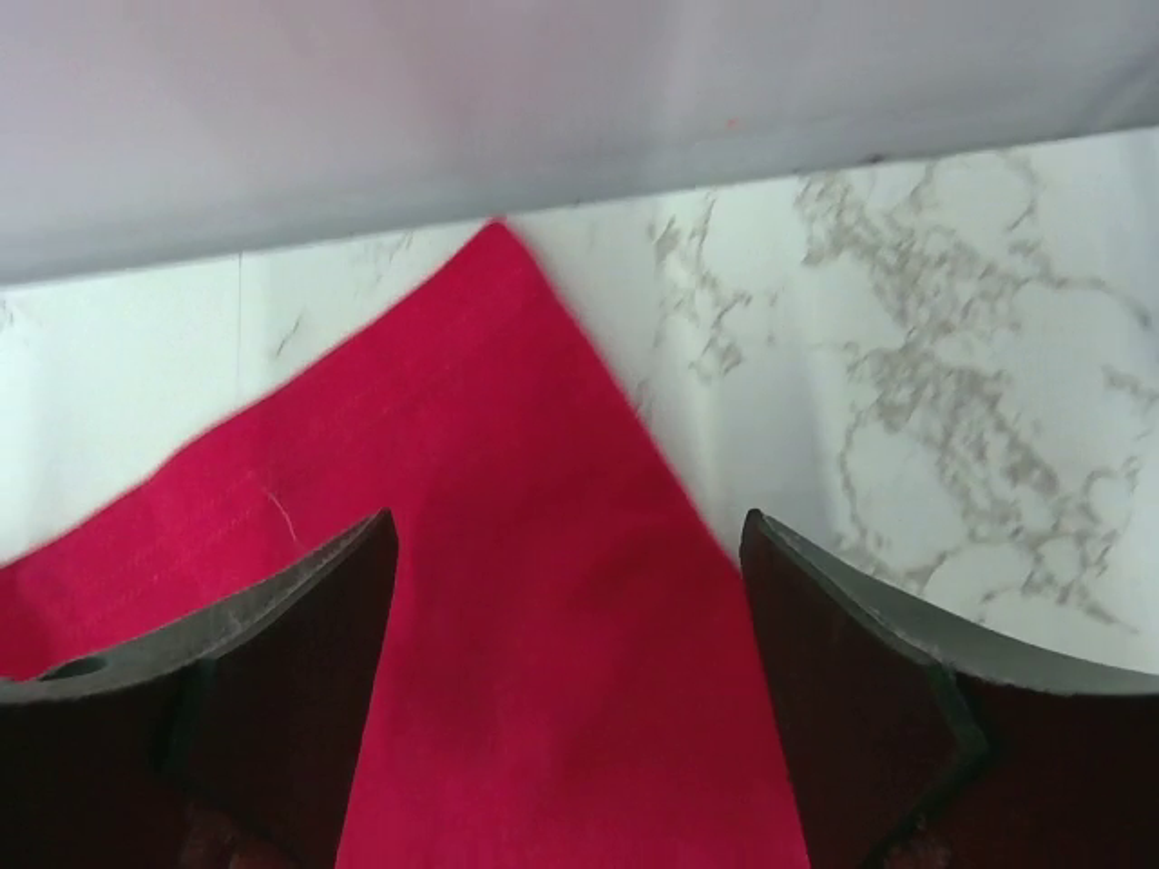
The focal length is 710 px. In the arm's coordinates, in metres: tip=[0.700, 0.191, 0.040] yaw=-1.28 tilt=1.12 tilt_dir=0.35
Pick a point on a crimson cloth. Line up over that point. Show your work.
Crimson cloth: pixel (573, 716)
Where the gripper would land: (574, 541)
Error right in the picture ≈ -0.001 m
Error up in the picture ≈ -0.037 m
Picture right, in the arm's axes = (cos(yaw), sin(yaw)) = (cos(-1.28), sin(-1.28)) = (0.287, -0.958)
Picture up, in the arm's axes = (-sin(yaw), cos(yaw)) = (0.958, 0.287)
Move = error right × picture right + error up × picture up = -0.001 × (0.287, -0.958) + (-0.037) × (0.958, 0.287) = (-0.036, -0.010) m
Goal = tip + move = (0.700, 0.191) + (-0.036, -0.010) = (0.664, 0.181) m
Distance to move = √((-0.036)² + (-0.010)²) = 0.037 m
Lined up before the move (within 0.02 m)? 0.037 ≥ 0.02, so no
